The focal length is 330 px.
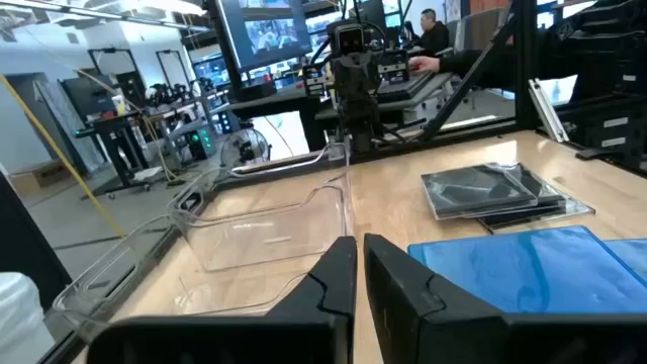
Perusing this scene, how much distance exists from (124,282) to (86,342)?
0.271 ft

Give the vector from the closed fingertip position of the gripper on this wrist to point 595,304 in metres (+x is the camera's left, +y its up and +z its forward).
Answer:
(-0.191, -0.069, 0.132)

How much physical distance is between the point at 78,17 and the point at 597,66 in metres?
5.120

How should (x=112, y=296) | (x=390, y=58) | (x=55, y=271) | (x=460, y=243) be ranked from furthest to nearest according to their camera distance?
(x=55, y=271), (x=390, y=58), (x=112, y=296), (x=460, y=243)

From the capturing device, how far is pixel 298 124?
52.08 inches

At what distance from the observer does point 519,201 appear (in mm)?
428

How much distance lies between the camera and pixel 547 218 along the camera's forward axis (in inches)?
15.89

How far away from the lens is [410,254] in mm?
351

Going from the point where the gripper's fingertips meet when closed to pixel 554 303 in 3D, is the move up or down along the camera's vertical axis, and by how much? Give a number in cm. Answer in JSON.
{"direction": "down", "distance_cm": 7.2}

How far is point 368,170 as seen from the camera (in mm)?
703

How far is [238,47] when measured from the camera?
3.868 feet

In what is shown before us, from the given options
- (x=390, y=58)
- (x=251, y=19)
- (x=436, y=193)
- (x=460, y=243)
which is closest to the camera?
(x=460, y=243)

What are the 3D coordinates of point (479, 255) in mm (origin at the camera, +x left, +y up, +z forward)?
(-150, -67, 319)

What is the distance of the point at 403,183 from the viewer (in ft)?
1.976

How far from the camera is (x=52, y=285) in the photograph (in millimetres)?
1861

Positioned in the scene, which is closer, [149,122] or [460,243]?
[460,243]

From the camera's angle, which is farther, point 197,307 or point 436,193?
point 436,193

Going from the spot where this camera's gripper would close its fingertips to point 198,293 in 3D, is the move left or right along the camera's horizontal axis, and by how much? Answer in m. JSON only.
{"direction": "left", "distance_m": 0.176}

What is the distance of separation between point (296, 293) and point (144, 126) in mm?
4714

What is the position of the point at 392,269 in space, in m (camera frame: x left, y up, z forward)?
(-0.016, -0.020, 0.078)

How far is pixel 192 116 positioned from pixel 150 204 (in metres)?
1.676

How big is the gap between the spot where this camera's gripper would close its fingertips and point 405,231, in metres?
0.365

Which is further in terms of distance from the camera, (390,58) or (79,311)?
(390,58)

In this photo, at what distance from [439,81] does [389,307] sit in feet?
3.939

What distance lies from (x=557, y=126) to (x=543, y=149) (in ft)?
0.228

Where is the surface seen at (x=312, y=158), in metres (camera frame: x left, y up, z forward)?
(0.033, 0.070, 0.811)

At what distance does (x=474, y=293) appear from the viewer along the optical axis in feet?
0.918
